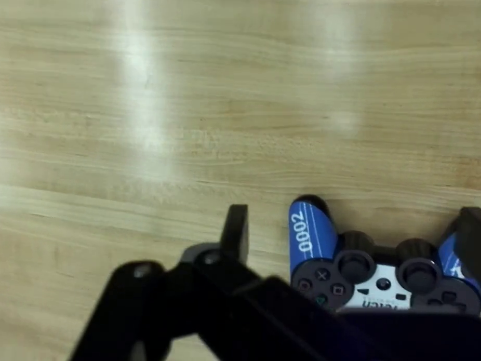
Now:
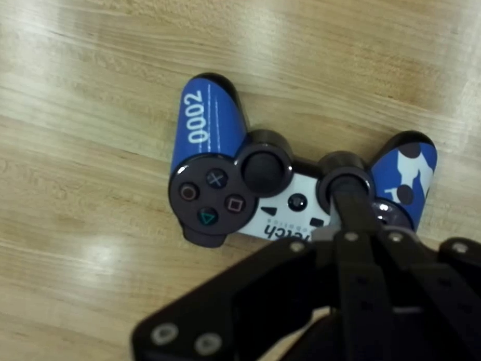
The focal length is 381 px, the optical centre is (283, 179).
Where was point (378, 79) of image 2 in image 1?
[434, 174]
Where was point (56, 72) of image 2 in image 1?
[206, 206]
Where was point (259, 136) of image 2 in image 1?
[348, 238]
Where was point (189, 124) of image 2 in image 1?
[298, 237]
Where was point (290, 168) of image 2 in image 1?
[373, 263]
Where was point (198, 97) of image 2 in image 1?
[300, 216]
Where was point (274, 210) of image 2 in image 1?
[366, 290]
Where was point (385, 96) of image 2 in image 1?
[443, 186]
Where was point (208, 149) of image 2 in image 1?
[313, 255]
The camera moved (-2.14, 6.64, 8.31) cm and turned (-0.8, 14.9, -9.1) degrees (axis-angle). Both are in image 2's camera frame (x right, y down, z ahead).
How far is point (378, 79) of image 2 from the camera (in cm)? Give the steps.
Match in image 1: (434, 174)
Lens distortion: small
Without the rotation = (434, 174) rotated by (0.8, -14.9, 9.1) degrees = (328, 184)
Parallax in y = 184 - 79 = 105 px
Pixels from centre = 184 - 179 = 5 px
Depth = (focal length * move down - pixels from centre * move ahead) / parallax = (381 * 6.64 - 5 * 8.31) / 105 = (2529.84 - 41.55) / 105 = 2488.29 / 105 = 23.7 cm
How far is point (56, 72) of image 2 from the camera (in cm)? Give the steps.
Match in image 1: (206, 206)
Lens distortion: small
Without the rotation = (206, 206) rotated by (0.8, -14.9, 9.1) degrees = (92, 181)
Parallax in y = 181 - 72 = 109 px
Pixels from centre = 181 - 179 = 2 px
Depth = (focal length * move down - pixels from centre * move ahead) / parallax = (381 * 6.64 - 2 * 8.31) / 109 = (2529.84 - 16.62) / 109 = 2513.22 / 109 = 23.1 cm
